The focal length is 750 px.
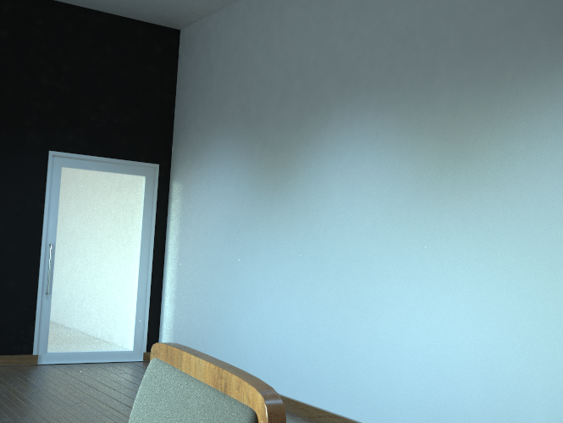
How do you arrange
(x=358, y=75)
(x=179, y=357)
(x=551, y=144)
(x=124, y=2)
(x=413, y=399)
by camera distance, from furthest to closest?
(x=124, y=2) → (x=358, y=75) → (x=413, y=399) → (x=551, y=144) → (x=179, y=357)

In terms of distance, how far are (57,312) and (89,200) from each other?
120cm

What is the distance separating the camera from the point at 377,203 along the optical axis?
210 inches

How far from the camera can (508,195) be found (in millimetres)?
4329

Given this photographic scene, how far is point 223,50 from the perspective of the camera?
24.9 feet

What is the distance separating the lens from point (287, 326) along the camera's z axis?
244 inches

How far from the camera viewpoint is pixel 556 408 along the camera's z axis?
3.93 metres

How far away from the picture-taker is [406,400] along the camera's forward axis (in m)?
4.91

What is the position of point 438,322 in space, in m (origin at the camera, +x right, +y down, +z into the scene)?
(1.00, 0.70, 4.72)

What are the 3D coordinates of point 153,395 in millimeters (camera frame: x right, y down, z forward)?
(-160, 230, 945)

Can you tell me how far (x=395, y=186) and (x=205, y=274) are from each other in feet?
9.58

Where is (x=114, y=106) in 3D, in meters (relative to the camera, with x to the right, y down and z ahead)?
(-1.79, -1.13, 8.11)

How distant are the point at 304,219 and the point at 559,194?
246 cm

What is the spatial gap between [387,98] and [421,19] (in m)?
0.60

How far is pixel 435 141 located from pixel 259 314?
248 centimetres

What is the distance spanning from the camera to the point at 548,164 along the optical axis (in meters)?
4.11

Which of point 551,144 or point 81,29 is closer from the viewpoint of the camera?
point 551,144

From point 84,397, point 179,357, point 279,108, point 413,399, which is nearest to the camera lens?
point 179,357

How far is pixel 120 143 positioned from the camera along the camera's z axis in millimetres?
8138

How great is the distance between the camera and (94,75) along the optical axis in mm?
8002

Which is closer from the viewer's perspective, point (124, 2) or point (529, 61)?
point (529, 61)

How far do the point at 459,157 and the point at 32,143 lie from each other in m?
4.69

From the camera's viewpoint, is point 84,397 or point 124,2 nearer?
point 84,397
